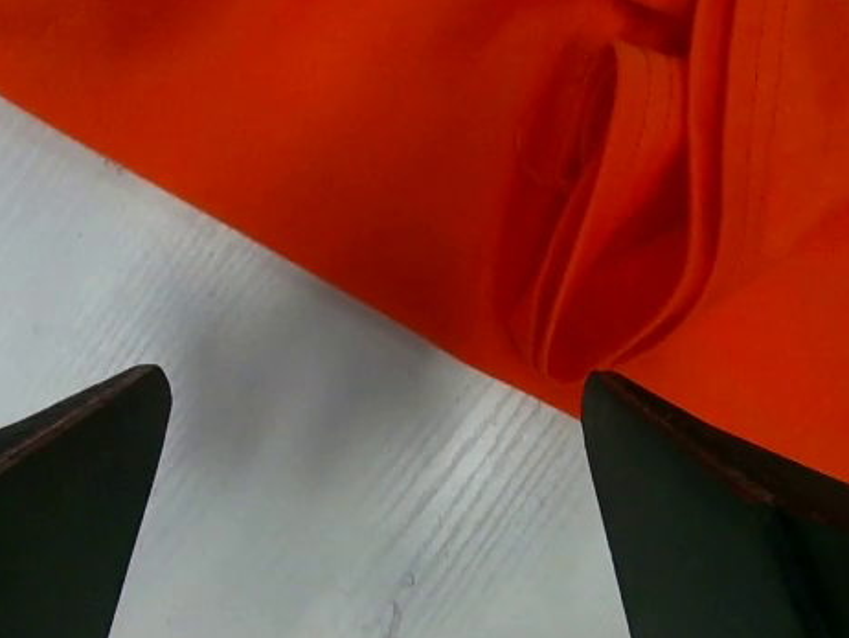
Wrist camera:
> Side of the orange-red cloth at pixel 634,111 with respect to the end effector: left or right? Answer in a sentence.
I'm going with right.
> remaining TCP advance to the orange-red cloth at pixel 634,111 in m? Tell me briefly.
0.073 m along the approach axis.
